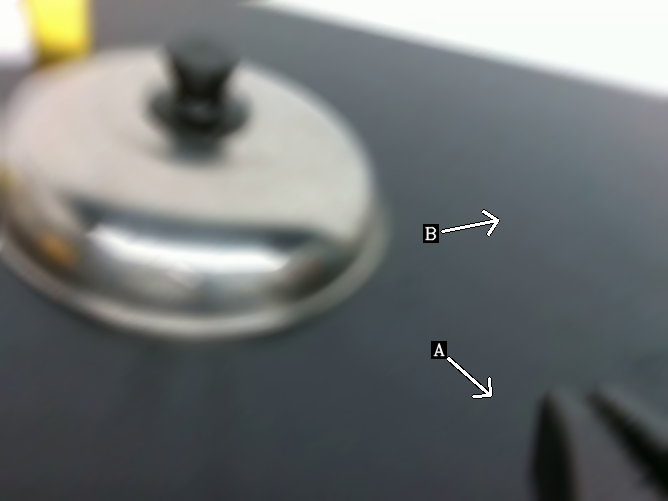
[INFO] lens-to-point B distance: 36 cm
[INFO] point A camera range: 27 cm
